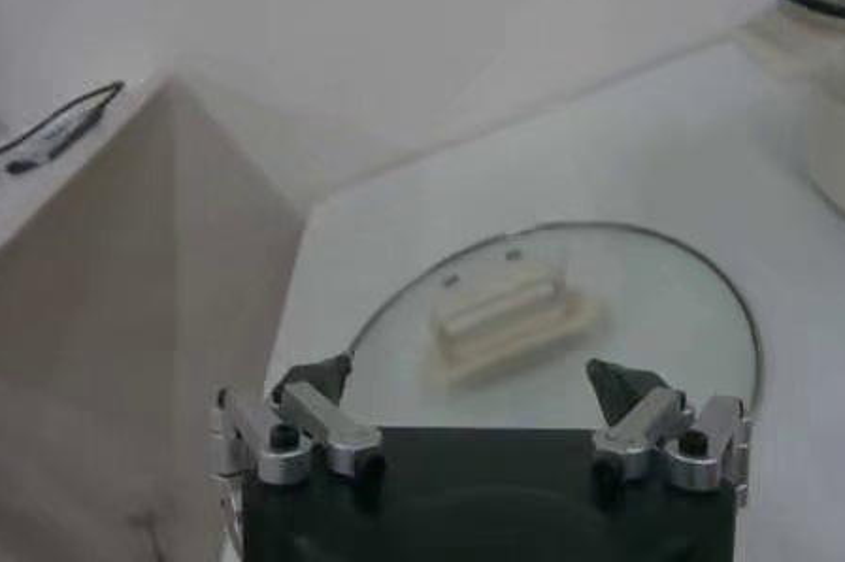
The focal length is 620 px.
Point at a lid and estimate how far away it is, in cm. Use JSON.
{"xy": [564, 293], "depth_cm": 37.5}
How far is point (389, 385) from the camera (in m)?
0.428
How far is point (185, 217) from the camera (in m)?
0.741
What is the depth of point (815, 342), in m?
0.337
